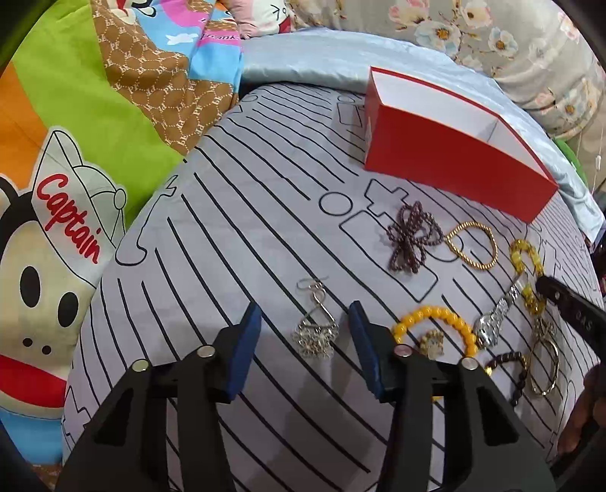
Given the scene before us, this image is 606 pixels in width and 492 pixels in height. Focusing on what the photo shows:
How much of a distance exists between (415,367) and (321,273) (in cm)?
8.5

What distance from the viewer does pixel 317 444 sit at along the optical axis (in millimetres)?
87

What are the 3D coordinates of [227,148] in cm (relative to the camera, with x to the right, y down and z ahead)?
(-7.4, -9.5, 20.6)

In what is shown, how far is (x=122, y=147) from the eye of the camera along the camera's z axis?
6.23 inches

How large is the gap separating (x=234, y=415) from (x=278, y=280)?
0.08 m

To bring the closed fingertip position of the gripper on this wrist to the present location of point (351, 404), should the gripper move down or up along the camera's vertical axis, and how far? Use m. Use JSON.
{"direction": "down", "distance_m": 0.049}

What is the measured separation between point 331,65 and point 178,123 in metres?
0.27

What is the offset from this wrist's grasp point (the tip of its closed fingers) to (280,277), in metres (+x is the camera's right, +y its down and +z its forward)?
(-0.013, -0.016, 0.007)

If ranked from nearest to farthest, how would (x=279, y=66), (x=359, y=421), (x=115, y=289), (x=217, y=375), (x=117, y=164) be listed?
1. (x=217, y=375)
2. (x=359, y=421)
3. (x=115, y=289)
4. (x=117, y=164)
5. (x=279, y=66)

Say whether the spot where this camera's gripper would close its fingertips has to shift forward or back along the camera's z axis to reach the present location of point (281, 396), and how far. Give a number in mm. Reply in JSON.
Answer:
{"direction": "back", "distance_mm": 29}

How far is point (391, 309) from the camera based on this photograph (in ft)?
0.43

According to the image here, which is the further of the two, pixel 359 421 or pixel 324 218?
pixel 324 218

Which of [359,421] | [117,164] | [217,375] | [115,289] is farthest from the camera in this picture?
[117,164]

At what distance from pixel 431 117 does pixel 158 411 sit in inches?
16.54

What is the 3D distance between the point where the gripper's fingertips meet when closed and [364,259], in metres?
0.05

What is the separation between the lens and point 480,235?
0.17m

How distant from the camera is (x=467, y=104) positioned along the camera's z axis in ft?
0.79

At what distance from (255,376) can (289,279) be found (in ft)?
0.20

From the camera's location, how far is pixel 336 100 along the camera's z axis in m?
0.29

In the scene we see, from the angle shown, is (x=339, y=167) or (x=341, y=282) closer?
(x=341, y=282)

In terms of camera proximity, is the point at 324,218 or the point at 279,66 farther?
the point at 279,66

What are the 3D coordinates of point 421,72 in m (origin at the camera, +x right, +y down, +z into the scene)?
(0.293, -0.430, 0.401)

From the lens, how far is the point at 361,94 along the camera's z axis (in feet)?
1.04

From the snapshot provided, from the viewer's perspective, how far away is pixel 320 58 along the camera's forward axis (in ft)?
1.10

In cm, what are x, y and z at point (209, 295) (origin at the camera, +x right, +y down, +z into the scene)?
(-5.5, 2.9, 12.7)

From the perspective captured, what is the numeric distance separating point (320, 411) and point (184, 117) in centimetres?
38.3

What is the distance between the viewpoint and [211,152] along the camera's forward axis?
0.20 m
